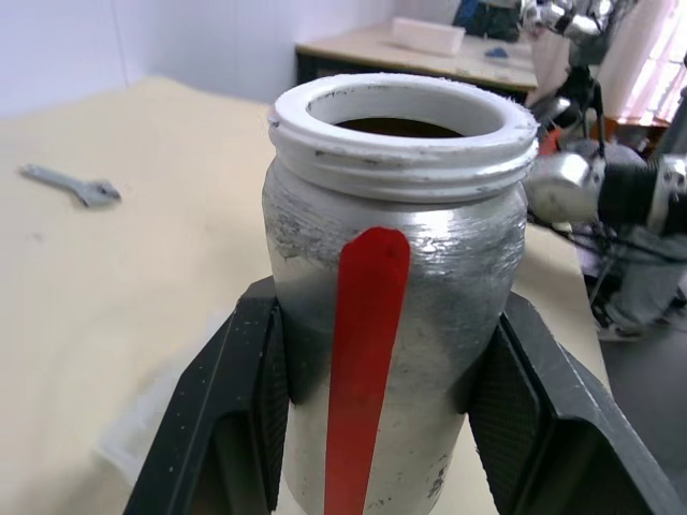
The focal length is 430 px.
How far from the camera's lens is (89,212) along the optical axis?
0.400m

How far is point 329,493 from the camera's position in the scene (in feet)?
0.281

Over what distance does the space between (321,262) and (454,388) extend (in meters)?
0.034

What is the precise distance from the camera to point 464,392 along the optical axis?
0.248 ft

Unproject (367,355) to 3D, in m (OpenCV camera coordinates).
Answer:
(0.004, 0.015, 0.065)

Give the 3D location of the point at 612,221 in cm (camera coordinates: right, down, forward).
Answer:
(23.6, -3.3, 36.8)

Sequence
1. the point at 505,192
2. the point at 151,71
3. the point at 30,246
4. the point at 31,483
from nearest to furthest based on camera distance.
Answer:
1. the point at 505,192
2. the point at 31,483
3. the point at 30,246
4. the point at 151,71

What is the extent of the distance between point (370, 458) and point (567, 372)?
0.123ft

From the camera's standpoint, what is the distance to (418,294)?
5.9 cm

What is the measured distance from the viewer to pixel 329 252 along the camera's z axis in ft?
0.197

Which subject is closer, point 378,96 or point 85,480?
point 378,96

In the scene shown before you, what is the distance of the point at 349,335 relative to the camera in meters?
0.064

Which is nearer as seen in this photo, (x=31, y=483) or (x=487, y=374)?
(x=487, y=374)

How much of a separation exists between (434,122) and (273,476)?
6.8cm

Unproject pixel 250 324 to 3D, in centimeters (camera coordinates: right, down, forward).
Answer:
(-1.6, 1.1, 7.1)

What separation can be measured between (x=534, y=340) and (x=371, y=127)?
46mm

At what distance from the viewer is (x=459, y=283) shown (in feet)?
0.197

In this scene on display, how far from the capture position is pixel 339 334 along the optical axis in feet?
0.210

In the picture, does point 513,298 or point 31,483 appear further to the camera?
point 31,483

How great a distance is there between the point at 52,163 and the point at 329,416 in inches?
20.77

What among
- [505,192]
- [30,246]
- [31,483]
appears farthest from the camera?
[30,246]

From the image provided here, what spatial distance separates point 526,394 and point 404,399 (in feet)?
0.062

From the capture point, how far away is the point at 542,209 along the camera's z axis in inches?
15.41
